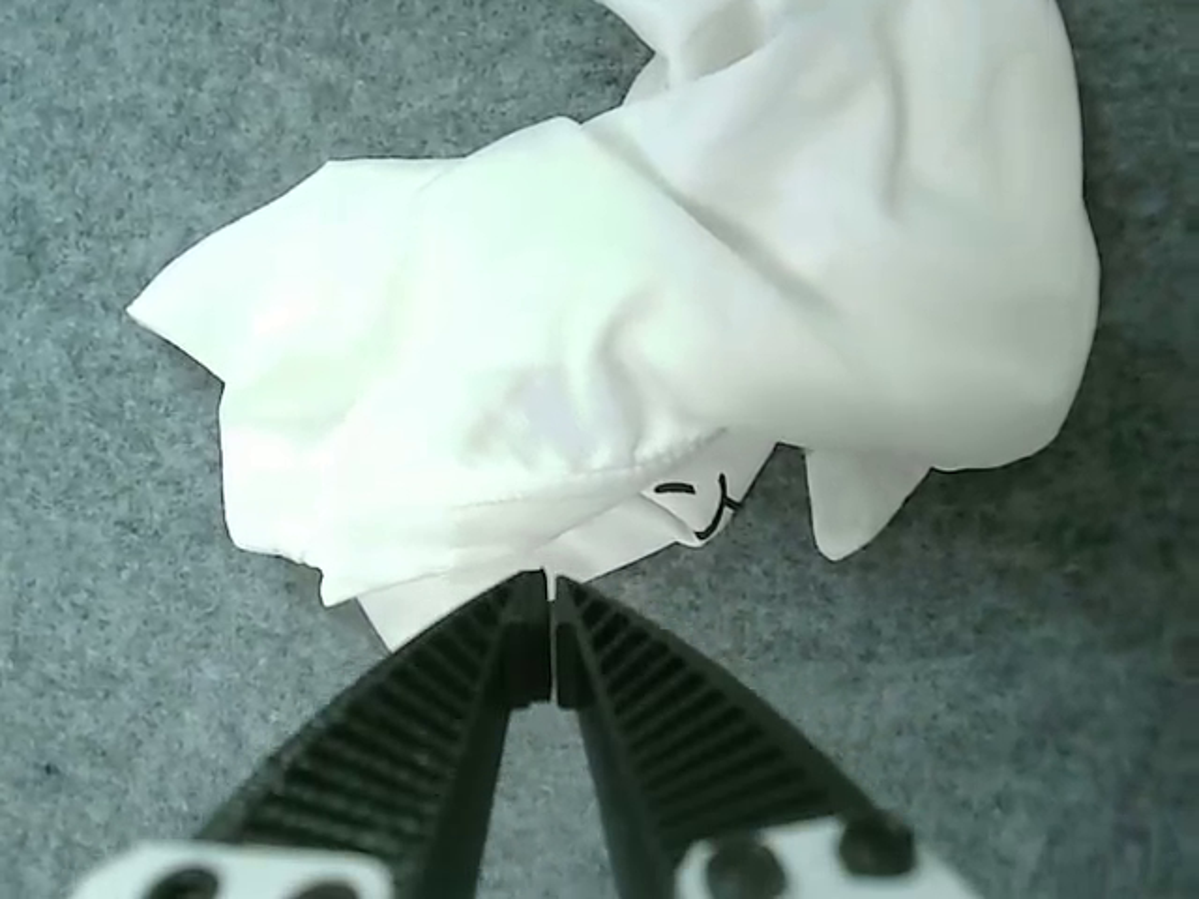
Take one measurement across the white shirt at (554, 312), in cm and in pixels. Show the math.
Real size ≈ 21.8 cm
Edge pixels: (219, 379), (1083, 209)
Apparent size = √((1083 - 219)² + (379 - 209)²) = 881 px
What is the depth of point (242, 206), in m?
0.255
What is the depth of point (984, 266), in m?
0.179
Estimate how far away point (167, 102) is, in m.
0.262
